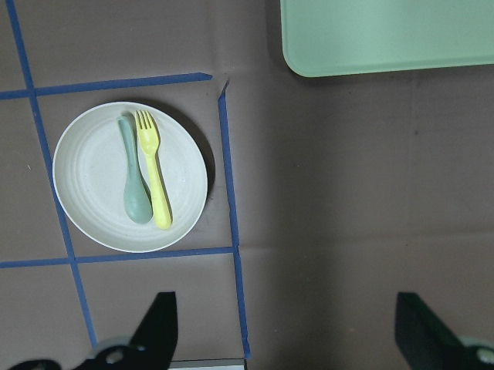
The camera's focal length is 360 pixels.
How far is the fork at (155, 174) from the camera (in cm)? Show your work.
True size ≈ 16.0 cm
Edges: (143, 110), (166, 228)
Apparent size = sqrt((166 - 143)^2 + (228 - 110)^2) = 120 px
Distance = focal length * true size / apparent size = 360 * 16.0 / 120 = 48.0 cm
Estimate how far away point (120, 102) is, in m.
0.43
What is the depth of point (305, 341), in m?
0.56
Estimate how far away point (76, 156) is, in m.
0.47
